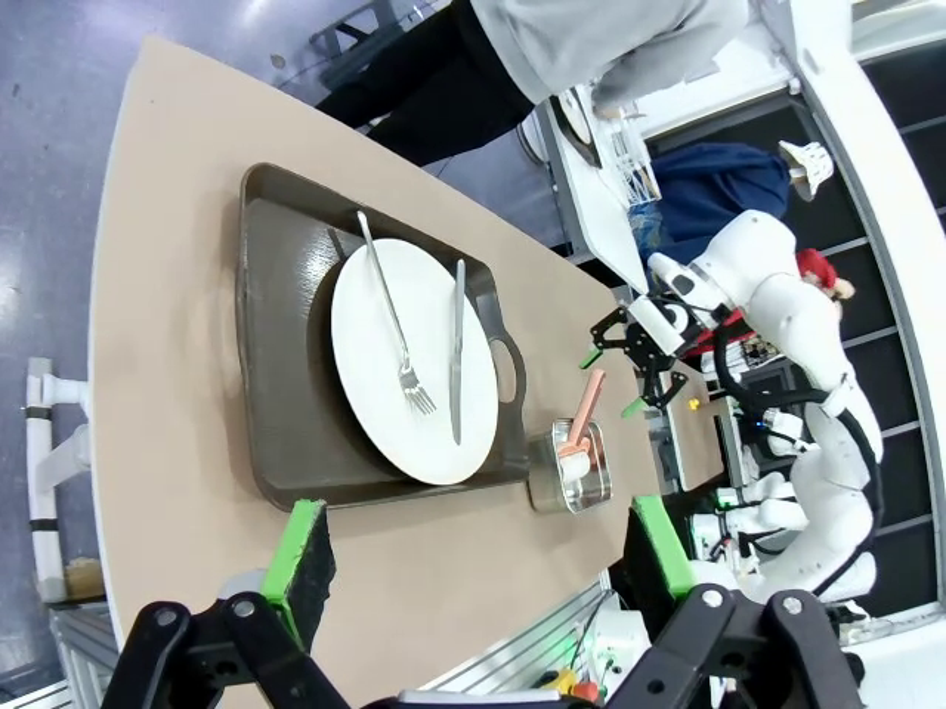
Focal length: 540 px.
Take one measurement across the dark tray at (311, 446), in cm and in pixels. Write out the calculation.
Actual size ≈ 28.0 cm
Opposite edges: (364, 206), (397, 498)
Size in pixels = √((397 − 364)² + (498 − 206)²) = 294 px
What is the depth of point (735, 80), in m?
4.406
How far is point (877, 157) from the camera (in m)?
3.640
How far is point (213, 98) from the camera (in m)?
0.406
